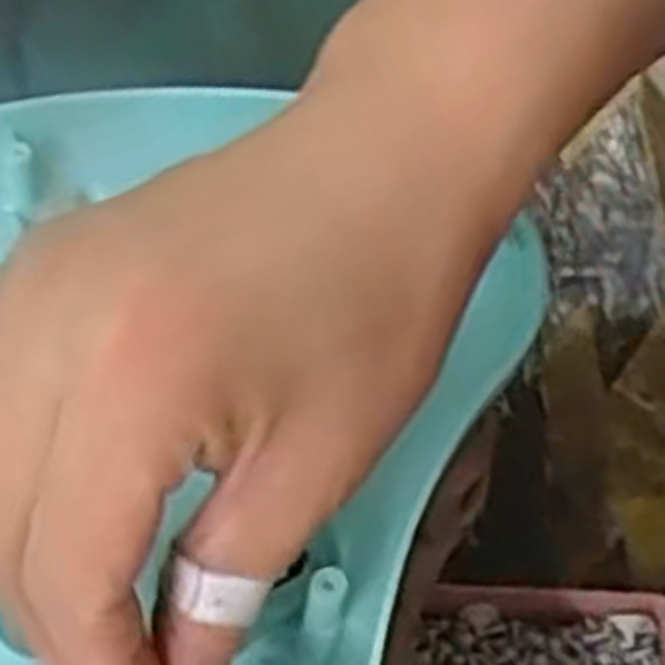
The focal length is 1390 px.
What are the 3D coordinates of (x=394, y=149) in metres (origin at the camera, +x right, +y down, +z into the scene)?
(0.010, -0.030, 0.233)

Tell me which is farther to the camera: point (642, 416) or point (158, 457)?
point (642, 416)

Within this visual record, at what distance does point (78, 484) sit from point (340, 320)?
0.162 ft

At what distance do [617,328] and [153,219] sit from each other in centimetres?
20.7

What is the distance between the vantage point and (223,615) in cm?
23.8

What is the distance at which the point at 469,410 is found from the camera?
287 mm

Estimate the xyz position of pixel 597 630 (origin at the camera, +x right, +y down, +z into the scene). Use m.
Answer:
(0.062, 0.070, 0.334)

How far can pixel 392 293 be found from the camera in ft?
0.753

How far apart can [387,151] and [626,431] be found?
17.3 cm

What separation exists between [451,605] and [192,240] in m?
0.147

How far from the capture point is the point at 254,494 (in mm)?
236

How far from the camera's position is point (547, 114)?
0.825 ft

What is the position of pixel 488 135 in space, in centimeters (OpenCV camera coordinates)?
(2.6, -3.3, 24.2)

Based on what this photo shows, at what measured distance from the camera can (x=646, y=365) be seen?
0.394 meters

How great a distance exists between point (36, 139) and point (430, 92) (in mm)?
126

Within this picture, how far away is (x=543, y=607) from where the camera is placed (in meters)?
0.334

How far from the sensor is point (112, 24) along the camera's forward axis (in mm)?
462

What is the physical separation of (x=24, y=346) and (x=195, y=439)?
3.5cm

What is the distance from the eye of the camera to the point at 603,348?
395mm
